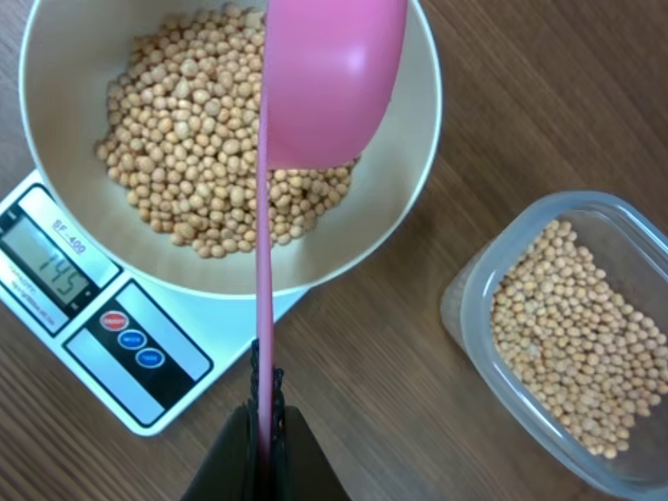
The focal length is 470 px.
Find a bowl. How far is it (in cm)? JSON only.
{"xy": [81, 30], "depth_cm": 19.8}
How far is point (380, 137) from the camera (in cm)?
23.1
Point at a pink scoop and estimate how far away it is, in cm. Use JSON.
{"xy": [334, 38], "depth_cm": 11.3}
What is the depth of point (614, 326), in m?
0.28
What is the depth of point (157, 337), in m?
0.26
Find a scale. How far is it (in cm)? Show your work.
Pixel: (146, 339)
Opposite edges: (15, 189), (210, 383)
Apparent size = sqrt((210 - 15)^2 + (383 - 189)^2) = 275 px
Real size ≈ 15.1 cm
Depth = focal length * real size / apparent size = 470 * 15.1 / 275 = 25.8 cm
